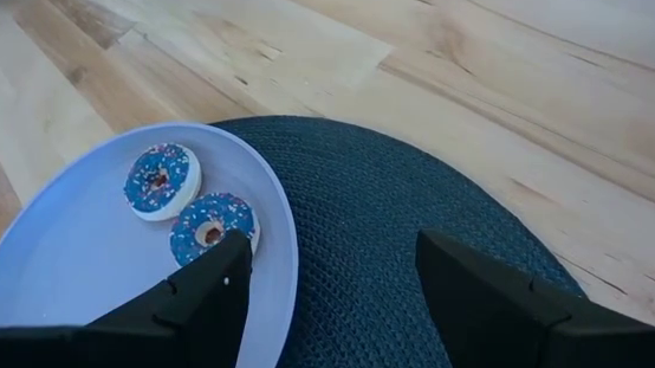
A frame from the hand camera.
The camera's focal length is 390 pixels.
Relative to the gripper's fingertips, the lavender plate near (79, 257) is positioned 146 millimeters to the left, 73 millimeters down and 108 millimeters forward.
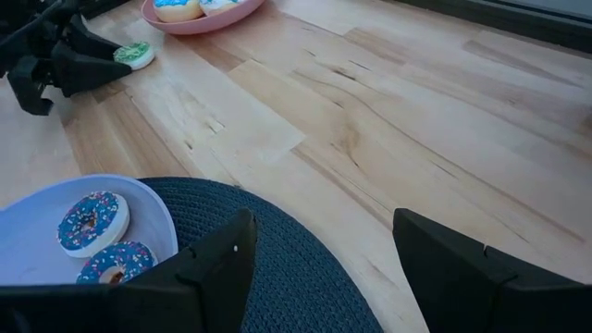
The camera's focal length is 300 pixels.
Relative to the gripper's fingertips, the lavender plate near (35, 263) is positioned 200 millimeters to the left, 85 millimeters down and 82 millimeters forward.
